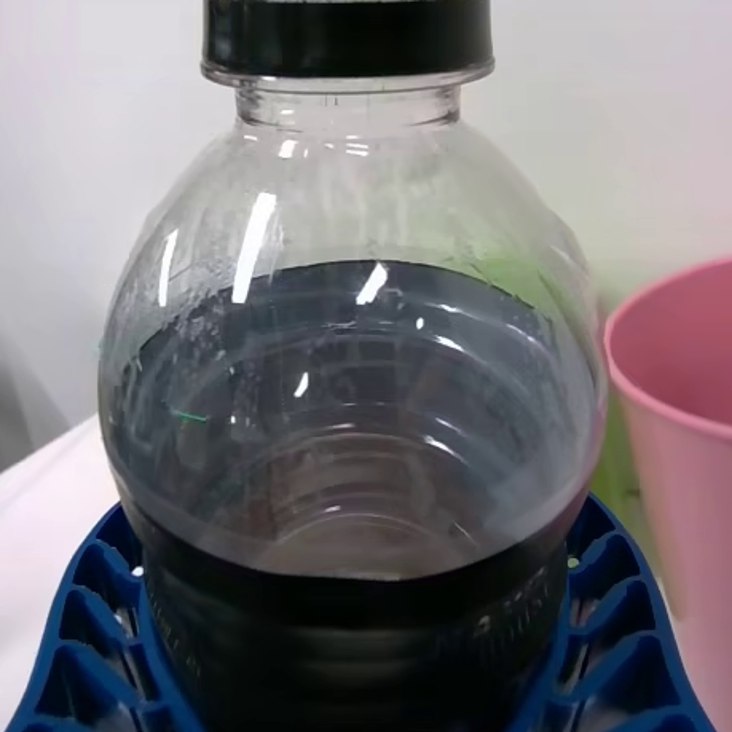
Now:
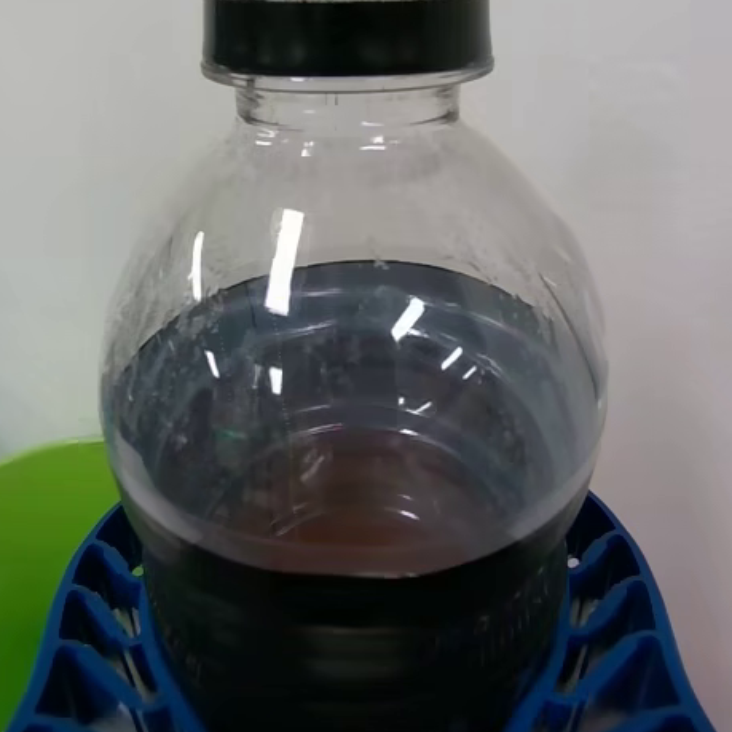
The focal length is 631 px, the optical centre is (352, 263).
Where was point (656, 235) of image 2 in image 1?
out of view
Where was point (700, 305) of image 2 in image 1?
out of view
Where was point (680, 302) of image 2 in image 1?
out of view
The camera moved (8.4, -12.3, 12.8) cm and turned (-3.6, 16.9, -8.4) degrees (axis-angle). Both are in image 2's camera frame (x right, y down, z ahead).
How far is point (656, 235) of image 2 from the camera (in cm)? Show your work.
Match in image 1: out of view, so can't triangulate
Depth by eye ≈ 21.9 cm
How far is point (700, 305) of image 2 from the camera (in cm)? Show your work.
Match in image 1: out of view, so can't triangulate
Depth by eye ≈ 22.1 cm
